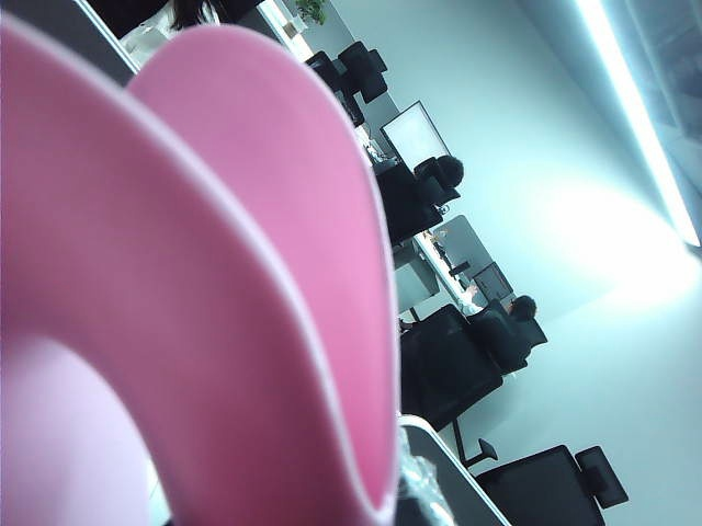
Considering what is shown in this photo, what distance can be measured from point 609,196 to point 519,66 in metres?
1.391

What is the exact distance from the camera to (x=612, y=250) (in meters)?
4.538

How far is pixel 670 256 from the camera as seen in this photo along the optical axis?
456.9 centimetres

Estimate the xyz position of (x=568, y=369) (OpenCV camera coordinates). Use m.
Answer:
(1.808, 0.928, 4.284)

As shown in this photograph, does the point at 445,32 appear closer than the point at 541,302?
Yes

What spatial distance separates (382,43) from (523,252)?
2202 millimetres

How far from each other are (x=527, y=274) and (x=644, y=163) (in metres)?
1.348

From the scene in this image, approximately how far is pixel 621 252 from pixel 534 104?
1578 millimetres

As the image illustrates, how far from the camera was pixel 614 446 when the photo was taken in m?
3.584

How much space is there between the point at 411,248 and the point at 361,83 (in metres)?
1.906

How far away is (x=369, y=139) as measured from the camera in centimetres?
385.0

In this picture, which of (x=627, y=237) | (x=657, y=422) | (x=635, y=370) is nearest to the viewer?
(x=657, y=422)

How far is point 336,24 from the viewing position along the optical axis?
400.3 centimetres

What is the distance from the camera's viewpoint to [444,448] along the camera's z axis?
644 millimetres

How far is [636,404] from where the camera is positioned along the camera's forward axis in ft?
12.234

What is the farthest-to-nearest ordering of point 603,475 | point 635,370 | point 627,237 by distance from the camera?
point 627,237, point 635,370, point 603,475

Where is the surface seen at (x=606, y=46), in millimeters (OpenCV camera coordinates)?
(1886, -1631, 3799)

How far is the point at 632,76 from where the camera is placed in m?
3.912

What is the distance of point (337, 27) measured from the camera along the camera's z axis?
4008 mm

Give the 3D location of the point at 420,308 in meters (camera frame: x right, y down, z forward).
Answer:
(0.580, 0.430, 4.554)

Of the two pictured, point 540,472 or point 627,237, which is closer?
point 540,472

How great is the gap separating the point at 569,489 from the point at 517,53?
3.198m

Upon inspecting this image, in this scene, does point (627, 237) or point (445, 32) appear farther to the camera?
point (627, 237)
